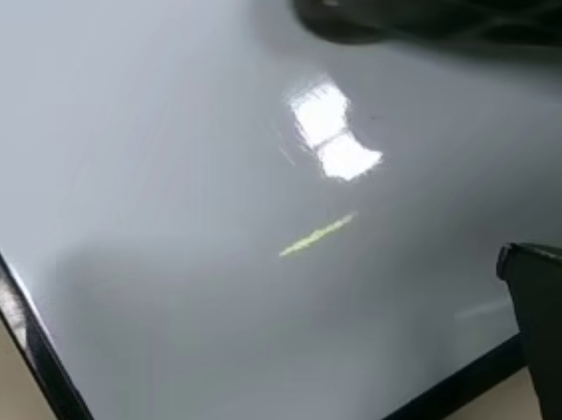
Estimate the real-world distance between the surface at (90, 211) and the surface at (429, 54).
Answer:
about 6.1 cm
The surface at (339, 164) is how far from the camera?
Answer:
about 12.8 cm
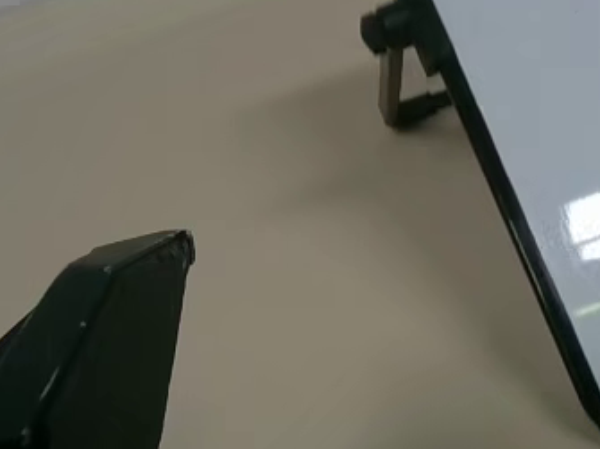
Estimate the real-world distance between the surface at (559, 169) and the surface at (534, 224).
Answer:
about 1.6 cm
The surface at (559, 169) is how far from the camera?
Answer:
about 16.8 cm
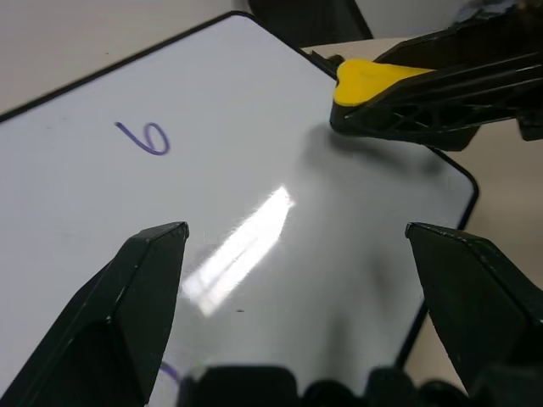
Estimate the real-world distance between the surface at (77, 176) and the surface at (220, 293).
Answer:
about 7.7 cm
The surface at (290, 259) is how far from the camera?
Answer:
about 14.6 cm
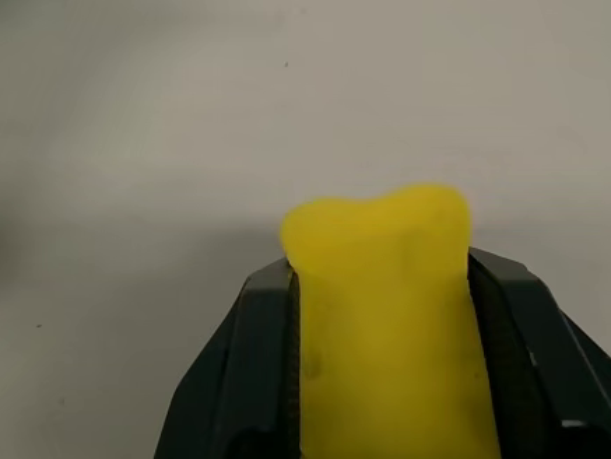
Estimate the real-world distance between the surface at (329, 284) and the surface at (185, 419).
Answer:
about 3.3 cm
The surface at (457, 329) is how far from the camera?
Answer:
about 8.3 cm
